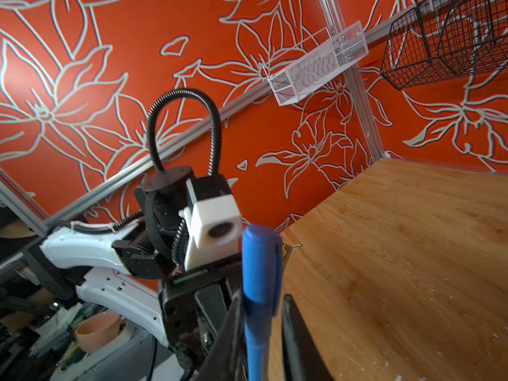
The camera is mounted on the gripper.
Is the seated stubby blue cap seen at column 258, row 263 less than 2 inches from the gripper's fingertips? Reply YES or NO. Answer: YES
